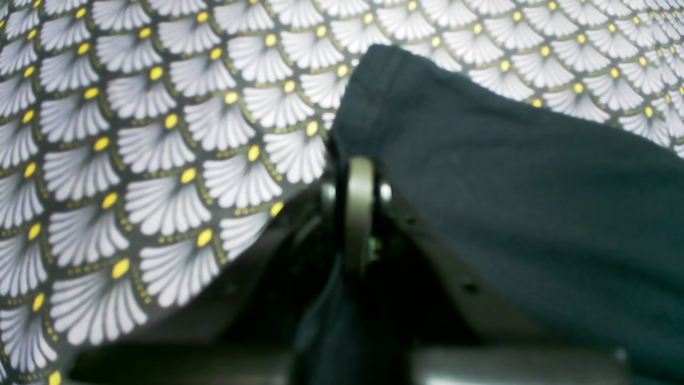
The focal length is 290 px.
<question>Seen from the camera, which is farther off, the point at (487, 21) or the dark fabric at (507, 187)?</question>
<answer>The point at (487, 21).</answer>
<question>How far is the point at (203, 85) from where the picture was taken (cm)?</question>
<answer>13.3cm.</answer>
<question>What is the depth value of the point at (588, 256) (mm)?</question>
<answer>113mm.</answer>
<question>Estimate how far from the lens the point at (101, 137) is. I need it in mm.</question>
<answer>120mm.</answer>
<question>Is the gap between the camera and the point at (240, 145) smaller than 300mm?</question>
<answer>Yep.</answer>
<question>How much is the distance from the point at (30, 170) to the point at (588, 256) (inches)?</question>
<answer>8.8in.</answer>
